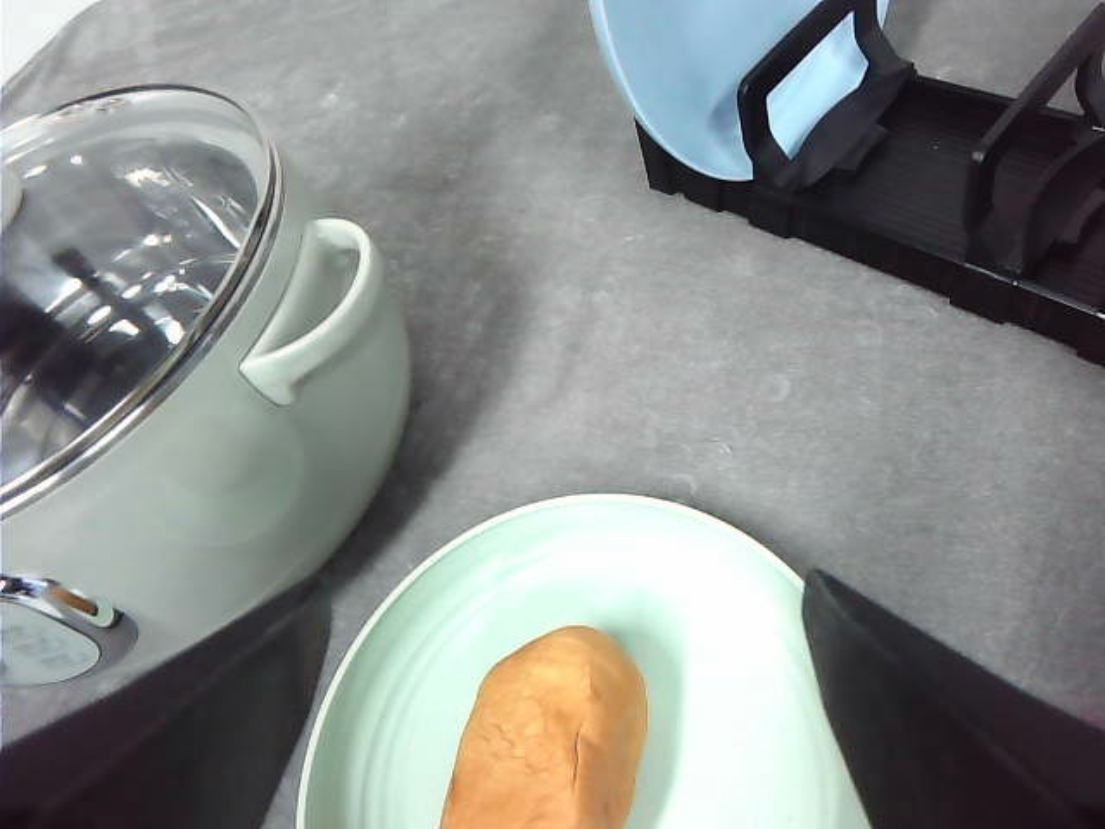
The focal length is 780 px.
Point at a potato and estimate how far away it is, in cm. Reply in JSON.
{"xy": [549, 734], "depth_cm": 23.7}
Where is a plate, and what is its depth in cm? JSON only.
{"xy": [691, 572], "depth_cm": 30.4}
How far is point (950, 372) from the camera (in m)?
0.333
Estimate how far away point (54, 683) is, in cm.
30.0
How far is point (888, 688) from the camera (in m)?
0.098
